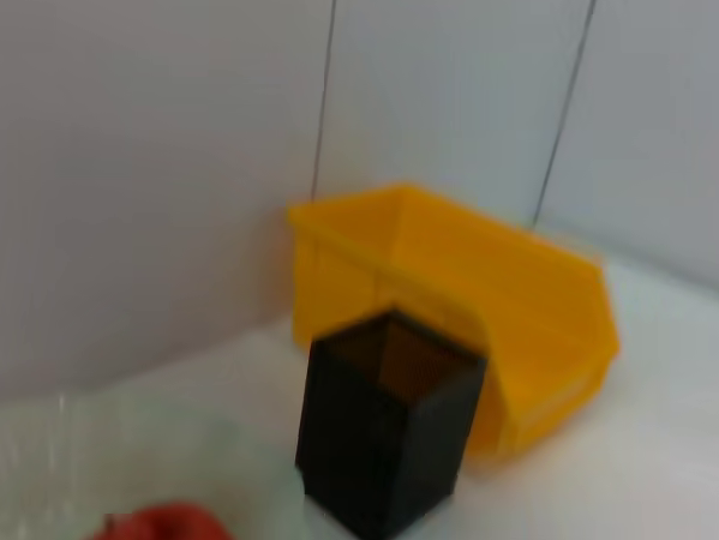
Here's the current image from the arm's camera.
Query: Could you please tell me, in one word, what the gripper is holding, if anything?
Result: Nothing
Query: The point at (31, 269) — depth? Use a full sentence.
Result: In this image, the depth of the point at (31, 269) is roughly 441 mm.
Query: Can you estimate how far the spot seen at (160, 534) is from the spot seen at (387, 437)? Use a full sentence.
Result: In the real scene, the spot seen at (387, 437) and the spot seen at (160, 534) are separated by 117 mm, point to point.
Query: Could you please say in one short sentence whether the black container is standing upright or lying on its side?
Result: The black container is standing upright.
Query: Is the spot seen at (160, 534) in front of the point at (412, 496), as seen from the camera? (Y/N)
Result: Y
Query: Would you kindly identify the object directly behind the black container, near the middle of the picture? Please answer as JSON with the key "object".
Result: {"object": "yellow plastic bin"}
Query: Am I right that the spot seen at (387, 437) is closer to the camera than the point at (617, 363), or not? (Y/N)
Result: Y
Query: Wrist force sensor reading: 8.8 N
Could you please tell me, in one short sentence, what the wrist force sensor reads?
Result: The wrist force sensor reads 8.8 N.
